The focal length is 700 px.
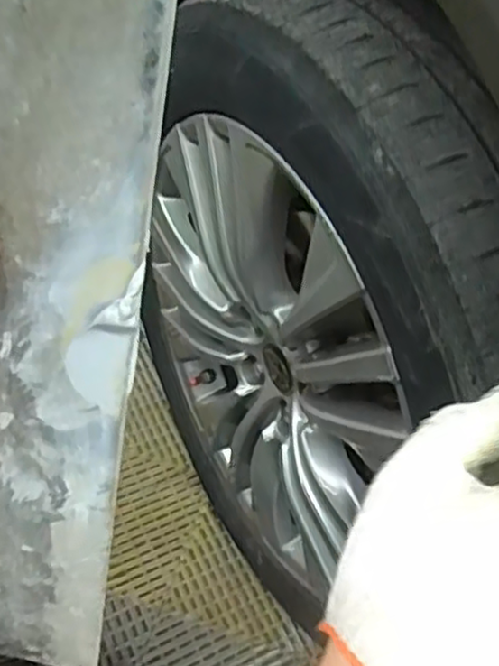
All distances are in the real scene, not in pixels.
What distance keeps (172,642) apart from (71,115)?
754mm

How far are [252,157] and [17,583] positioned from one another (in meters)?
0.391

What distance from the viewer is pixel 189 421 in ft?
3.037

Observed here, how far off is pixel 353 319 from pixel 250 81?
21.1 centimetres

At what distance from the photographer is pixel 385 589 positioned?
0.238m

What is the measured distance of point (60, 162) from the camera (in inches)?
10.23

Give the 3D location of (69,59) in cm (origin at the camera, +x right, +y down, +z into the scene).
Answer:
(-6.2, -9.5, 25.2)

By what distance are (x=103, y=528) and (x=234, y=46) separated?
1.260 feet

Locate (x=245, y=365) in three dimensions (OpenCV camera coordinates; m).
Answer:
(-0.002, 0.036, 0.785)

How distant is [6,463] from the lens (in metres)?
0.286

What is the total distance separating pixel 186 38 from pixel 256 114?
0.110 m

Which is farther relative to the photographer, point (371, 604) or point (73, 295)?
point (73, 295)

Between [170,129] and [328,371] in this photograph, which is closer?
[328,371]

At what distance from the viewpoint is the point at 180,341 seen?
3.015 ft

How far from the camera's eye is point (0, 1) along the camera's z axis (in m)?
0.252

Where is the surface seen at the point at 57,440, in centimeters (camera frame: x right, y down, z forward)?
(-7.5, 4.3, 28.1)

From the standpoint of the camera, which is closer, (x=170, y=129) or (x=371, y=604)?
(x=371, y=604)

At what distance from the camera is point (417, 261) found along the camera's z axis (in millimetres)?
426

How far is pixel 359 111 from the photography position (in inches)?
17.40

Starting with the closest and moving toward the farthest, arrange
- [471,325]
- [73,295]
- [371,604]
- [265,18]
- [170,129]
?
1. [371,604]
2. [73,295]
3. [471,325]
4. [265,18]
5. [170,129]

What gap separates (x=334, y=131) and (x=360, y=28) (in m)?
0.075

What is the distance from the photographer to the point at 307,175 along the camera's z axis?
49.3 cm

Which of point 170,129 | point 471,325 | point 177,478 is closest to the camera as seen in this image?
point 471,325
